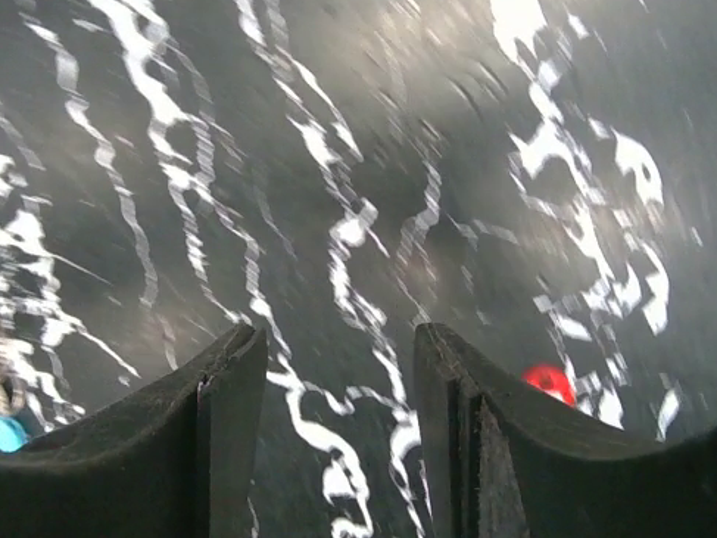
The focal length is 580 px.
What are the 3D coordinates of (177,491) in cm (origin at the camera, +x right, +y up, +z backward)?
(-2.5, -3.1, -8.0)

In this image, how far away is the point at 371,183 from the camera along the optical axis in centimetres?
24.1

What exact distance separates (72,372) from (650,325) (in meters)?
0.28

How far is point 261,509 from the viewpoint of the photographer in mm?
303

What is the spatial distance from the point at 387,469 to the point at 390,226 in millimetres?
120

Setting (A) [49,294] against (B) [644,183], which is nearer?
(B) [644,183]

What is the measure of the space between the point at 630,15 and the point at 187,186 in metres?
0.19

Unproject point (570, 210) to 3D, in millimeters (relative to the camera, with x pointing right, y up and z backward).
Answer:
(84, 24, -231)

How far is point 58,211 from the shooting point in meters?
0.27

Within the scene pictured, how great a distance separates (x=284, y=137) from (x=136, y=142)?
0.225ft

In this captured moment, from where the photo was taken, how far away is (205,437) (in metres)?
0.09

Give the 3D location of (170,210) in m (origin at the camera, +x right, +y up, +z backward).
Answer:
(-0.085, 0.027, -0.260)

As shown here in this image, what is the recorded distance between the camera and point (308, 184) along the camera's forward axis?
24.6cm

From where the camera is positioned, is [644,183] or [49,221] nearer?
[644,183]

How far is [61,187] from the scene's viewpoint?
26.7 centimetres

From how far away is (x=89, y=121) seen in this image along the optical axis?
0.25 metres

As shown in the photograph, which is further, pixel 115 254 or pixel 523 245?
pixel 115 254

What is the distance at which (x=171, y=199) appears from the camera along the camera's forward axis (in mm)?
259

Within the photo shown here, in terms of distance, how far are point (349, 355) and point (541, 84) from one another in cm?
14.1

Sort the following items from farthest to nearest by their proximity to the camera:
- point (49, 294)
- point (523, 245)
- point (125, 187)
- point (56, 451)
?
point (49, 294) > point (125, 187) > point (523, 245) > point (56, 451)

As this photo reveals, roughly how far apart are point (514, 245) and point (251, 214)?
0.11 metres

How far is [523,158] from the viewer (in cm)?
22.8

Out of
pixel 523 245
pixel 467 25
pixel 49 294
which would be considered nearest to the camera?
pixel 467 25
